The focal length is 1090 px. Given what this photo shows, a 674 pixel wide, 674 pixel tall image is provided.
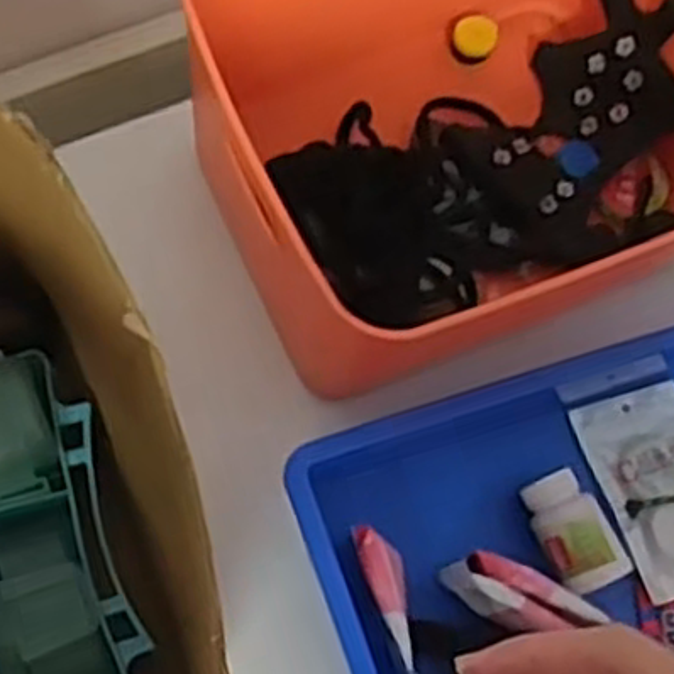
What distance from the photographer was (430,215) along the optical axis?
2.453ft

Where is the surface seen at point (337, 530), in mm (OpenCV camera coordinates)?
(0, 117, 658)

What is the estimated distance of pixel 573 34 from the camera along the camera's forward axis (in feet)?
2.78

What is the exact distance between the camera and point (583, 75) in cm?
81.4

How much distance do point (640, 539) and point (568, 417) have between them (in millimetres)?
92

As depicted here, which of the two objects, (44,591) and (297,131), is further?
(297,131)

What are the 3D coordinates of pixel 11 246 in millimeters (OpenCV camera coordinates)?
(-200, -56, 653)

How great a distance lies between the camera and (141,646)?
600 mm

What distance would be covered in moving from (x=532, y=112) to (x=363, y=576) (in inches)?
14.55

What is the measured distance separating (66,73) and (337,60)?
0.725 ft

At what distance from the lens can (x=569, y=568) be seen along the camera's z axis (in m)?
0.70

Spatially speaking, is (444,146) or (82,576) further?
(444,146)

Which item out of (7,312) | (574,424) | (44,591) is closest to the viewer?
(44,591)

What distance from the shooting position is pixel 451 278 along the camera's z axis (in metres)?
0.72

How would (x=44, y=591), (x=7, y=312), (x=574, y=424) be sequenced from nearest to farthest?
(x=44, y=591) < (x=7, y=312) < (x=574, y=424)

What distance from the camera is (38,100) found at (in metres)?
0.86

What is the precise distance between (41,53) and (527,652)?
665mm

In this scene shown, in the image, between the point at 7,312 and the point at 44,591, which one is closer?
the point at 44,591

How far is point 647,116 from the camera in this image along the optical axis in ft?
2.64

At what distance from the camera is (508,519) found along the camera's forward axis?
0.73 metres

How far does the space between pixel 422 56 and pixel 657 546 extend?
1.257ft

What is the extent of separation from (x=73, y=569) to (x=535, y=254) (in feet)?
1.26

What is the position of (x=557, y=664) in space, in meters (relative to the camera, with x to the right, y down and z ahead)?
(0.065, 0.097, 0.329)
